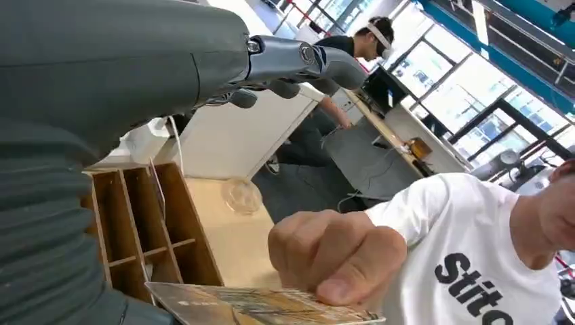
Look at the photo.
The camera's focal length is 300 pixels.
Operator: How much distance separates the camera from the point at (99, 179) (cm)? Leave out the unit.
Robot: 28.1
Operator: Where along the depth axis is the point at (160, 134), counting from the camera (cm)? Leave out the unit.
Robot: 39.2
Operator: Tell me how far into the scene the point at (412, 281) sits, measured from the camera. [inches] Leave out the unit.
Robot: 23.8
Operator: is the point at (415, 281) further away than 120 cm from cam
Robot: No
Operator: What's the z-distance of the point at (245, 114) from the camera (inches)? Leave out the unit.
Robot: 18.1
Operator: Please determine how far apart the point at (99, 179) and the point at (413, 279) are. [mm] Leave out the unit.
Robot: 591
